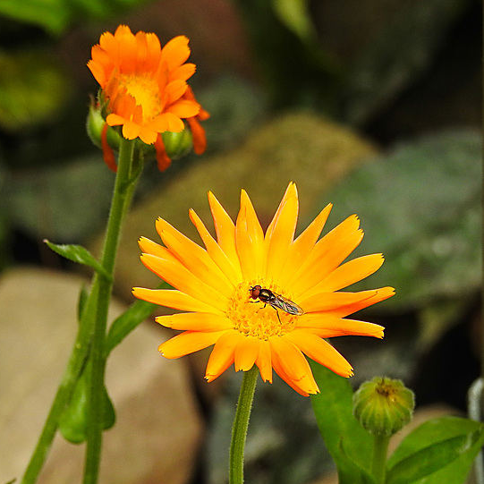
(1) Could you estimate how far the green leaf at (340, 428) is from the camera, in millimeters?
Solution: 225 mm
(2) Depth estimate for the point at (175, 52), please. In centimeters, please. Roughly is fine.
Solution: 20 cm
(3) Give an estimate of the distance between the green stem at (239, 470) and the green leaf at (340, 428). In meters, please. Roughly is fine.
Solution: 0.04 m
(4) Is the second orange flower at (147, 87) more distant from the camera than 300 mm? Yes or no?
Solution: no
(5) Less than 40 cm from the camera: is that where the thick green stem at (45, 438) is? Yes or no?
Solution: yes
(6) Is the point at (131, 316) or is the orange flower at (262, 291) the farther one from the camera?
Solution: the point at (131, 316)
